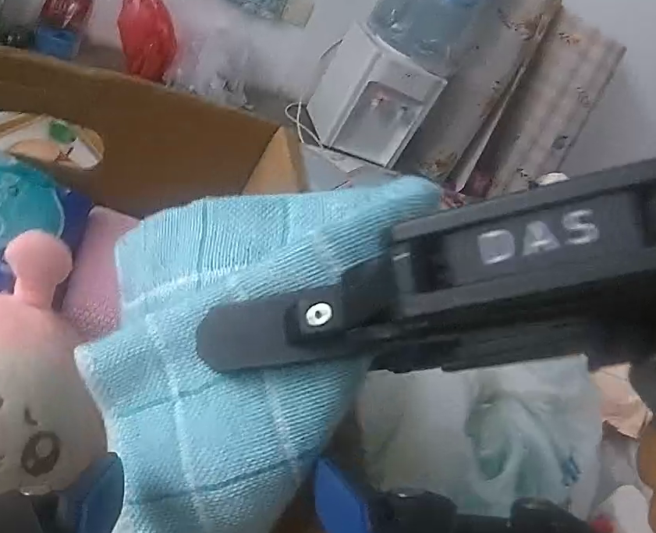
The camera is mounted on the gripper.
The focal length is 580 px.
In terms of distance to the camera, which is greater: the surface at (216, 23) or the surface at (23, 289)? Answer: surface at (216, 23)
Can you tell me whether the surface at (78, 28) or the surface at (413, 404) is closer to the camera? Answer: surface at (413, 404)
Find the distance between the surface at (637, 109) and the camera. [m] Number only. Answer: 2.08
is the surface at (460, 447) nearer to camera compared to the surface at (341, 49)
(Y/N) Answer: Y
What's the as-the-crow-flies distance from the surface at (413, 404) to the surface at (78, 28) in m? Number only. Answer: 1.73
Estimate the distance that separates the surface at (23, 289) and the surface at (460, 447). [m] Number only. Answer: 0.20
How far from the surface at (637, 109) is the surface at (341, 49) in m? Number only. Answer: 1.25
